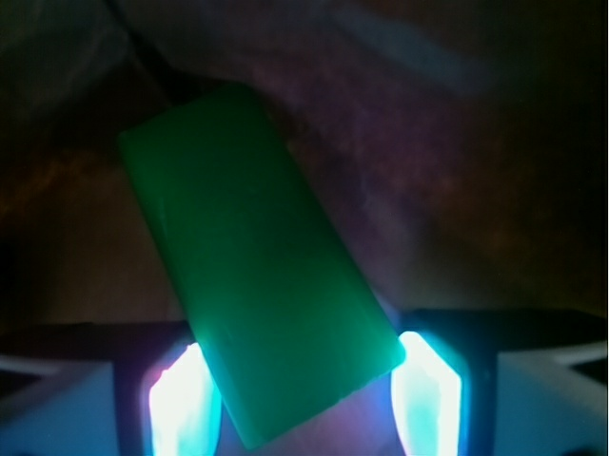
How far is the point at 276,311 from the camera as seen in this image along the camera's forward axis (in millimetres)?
68

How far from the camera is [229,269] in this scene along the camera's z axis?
6.9 centimetres

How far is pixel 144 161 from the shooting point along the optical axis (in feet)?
0.242

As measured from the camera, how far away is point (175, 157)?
74 millimetres
